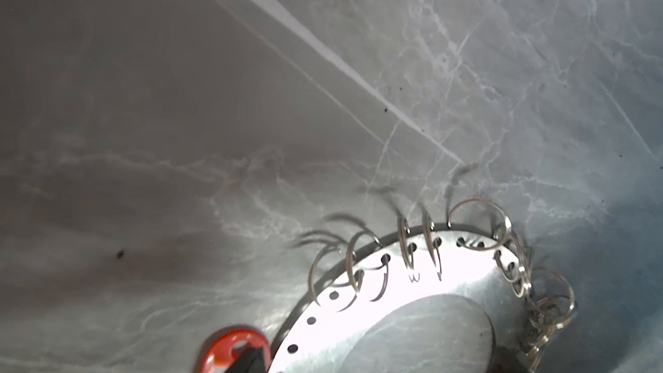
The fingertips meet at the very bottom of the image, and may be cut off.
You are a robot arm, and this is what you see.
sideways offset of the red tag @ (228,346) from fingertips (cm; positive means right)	-5
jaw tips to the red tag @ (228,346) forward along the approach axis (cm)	2
